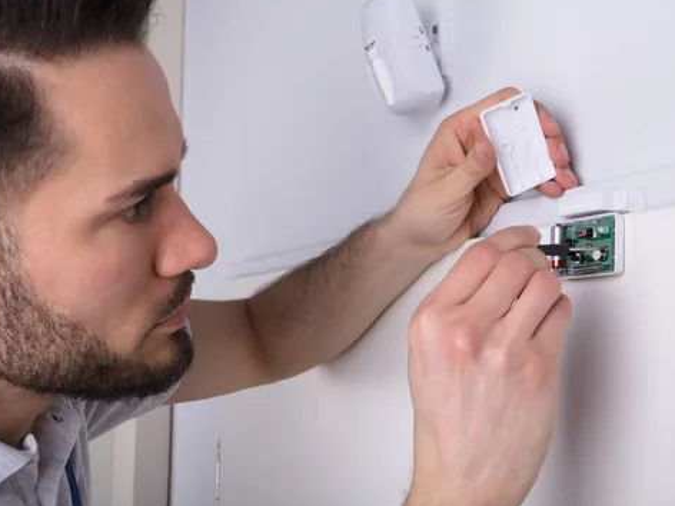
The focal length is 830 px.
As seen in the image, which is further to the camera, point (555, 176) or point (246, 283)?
point (246, 283)

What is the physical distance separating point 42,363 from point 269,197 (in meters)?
0.55

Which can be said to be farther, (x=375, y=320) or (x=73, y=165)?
(x=375, y=320)

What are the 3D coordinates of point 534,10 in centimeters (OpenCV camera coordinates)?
(19, -23, 80)

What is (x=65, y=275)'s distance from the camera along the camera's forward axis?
753 mm

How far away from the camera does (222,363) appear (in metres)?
1.05

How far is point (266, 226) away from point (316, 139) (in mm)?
194

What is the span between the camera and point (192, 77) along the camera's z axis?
1.61 meters

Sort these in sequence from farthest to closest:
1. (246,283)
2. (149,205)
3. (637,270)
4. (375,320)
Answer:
(246,283), (375,320), (149,205), (637,270)

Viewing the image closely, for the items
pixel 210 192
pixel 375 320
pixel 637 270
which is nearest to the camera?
pixel 637 270

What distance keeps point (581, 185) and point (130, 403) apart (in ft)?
1.97

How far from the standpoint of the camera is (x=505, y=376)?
2.14ft

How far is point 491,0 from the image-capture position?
0.85 metres

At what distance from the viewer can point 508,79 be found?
32.4 inches

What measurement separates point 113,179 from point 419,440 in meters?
0.34

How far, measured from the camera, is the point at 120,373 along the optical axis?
80 centimetres

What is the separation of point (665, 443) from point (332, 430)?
0.48 meters

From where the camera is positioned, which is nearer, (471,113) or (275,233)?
(471,113)

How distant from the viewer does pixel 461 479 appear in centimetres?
65

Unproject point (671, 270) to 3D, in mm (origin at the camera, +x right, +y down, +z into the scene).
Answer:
(253, 14, 625)

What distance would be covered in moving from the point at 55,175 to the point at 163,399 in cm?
38

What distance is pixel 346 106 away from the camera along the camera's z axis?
108cm

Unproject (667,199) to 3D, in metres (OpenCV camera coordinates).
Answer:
(0.26, -0.04, 0.65)
